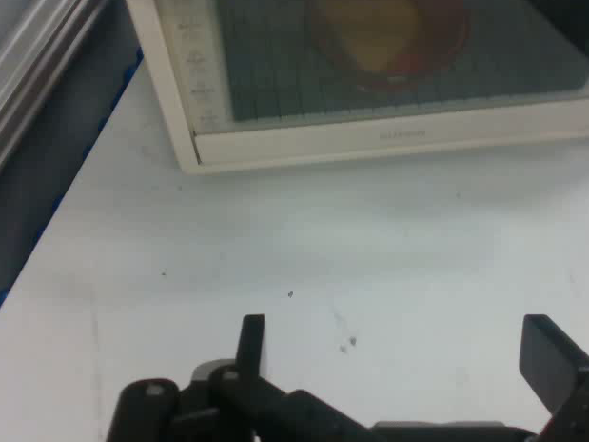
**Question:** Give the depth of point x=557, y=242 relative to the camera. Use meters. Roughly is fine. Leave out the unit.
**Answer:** 0.54

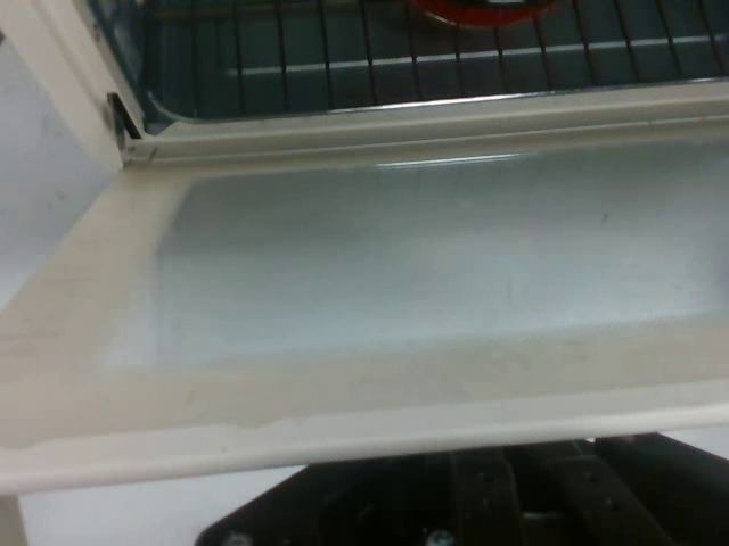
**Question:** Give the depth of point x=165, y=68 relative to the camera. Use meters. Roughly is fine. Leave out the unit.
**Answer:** 0.36

